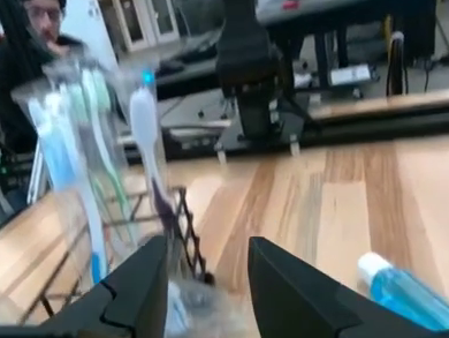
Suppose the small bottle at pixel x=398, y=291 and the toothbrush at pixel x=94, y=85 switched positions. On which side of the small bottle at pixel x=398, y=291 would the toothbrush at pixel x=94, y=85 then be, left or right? right
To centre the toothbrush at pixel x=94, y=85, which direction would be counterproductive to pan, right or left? right
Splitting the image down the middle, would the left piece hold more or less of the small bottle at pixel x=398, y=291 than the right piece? less
